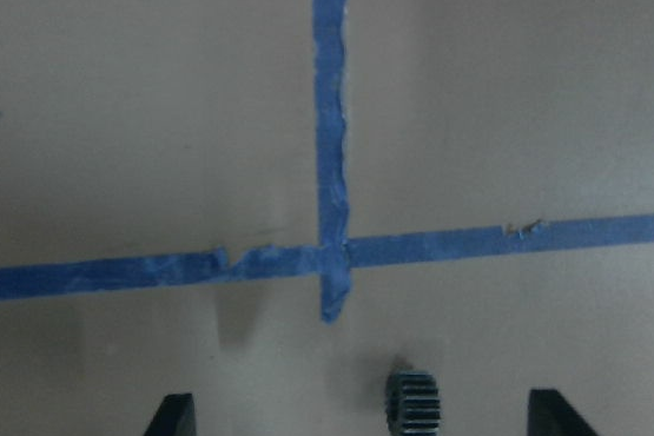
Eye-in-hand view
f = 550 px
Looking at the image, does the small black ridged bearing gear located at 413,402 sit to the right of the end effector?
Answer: yep
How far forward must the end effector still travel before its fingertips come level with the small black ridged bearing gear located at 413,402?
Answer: approximately 0.007 m
